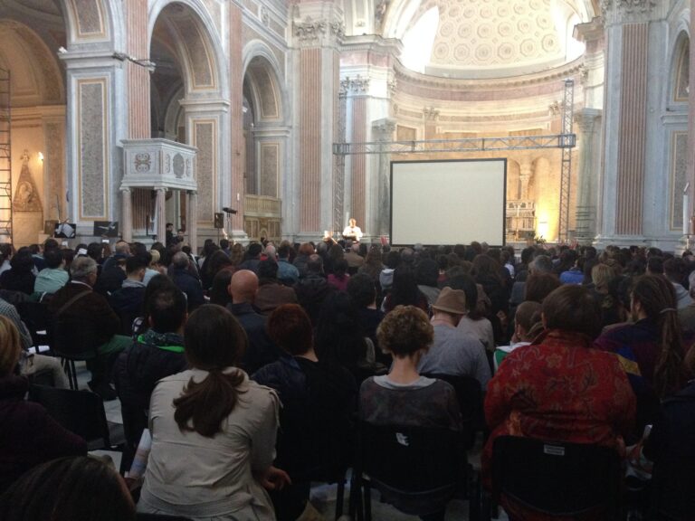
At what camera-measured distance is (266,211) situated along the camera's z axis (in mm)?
19844

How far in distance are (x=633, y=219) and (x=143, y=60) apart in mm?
12226

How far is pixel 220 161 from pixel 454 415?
14.8 meters

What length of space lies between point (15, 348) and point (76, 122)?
11.2m

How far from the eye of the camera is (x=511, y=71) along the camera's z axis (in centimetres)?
3033

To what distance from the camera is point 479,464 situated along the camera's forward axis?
415 centimetres

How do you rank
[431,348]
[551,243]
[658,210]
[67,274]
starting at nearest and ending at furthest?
[431,348]
[67,274]
[658,210]
[551,243]

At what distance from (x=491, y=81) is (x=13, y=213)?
70.9 ft

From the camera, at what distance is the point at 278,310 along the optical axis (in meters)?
3.09

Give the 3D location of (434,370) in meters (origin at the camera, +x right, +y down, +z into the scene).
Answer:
(0.51, 0.64, 3.66)

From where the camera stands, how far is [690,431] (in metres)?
2.34

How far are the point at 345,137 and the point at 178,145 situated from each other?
12703mm

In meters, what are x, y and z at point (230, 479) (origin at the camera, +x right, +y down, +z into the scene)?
(-0.41, 0.78, 2.23)

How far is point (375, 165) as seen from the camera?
26.0m

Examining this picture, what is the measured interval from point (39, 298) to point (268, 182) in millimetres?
15011

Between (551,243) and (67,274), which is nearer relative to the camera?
(67,274)

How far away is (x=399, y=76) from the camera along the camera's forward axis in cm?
2784

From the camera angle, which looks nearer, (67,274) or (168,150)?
(67,274)

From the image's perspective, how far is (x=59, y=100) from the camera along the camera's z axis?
17594 mm

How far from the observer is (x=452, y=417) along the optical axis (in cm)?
280

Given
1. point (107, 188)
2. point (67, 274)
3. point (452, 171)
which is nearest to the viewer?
point (67, 274)

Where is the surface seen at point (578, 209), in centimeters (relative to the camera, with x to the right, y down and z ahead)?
(863, -191, 2353)
